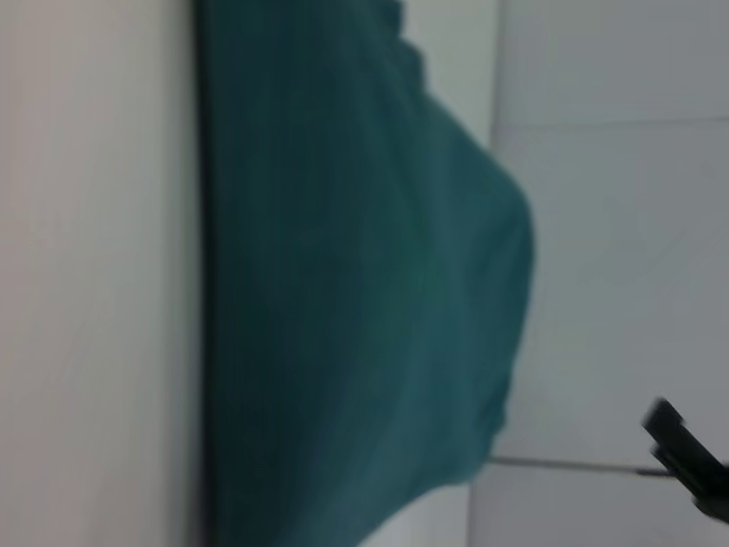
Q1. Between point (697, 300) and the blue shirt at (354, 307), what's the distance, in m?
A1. I'd say 0.652 m.

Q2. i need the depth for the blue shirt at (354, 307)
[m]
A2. Maybe 0.254 m.

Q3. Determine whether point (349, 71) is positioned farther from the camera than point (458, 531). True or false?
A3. false

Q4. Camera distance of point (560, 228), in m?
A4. It's about 0.887 m away.

